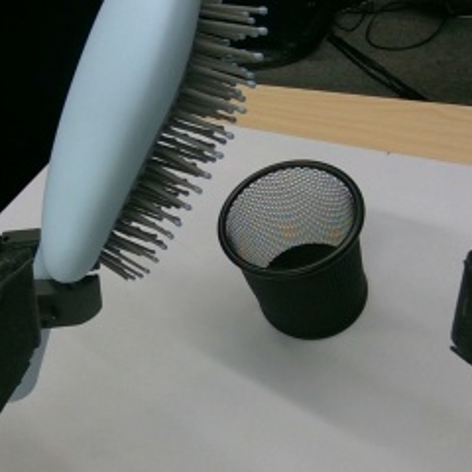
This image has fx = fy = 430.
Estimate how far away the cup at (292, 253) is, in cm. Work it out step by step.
True span ≈ 12.5 cm
Edges: (288, 162), (296, 337)
Span in pixels = √((296 − 288)² + (337 − 162)²) = 175 px
Depth = focal length × true span ÷ span in pixels = 430 × 12.5 ÷ 175 = 30.7 cm
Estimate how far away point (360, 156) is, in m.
0.401
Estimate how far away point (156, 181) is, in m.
0.133
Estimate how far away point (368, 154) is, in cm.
39.9
